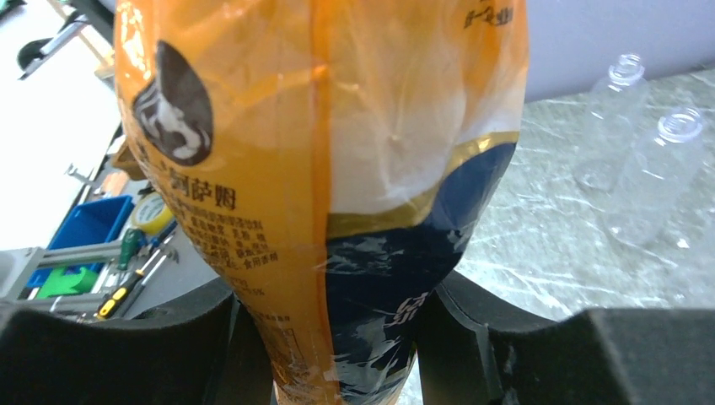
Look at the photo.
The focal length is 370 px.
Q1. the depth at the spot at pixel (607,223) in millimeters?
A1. 514 mm.

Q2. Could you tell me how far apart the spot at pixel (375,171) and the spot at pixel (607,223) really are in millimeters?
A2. 570 mm.

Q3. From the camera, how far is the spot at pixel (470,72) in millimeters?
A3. 63 mm.

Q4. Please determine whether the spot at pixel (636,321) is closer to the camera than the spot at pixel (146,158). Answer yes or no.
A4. Yes.

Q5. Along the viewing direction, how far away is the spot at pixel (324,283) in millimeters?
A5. 68 mm.

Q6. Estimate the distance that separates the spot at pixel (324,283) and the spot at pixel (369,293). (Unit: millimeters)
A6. 10 mm.

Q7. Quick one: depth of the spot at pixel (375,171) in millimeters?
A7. 60 mm.

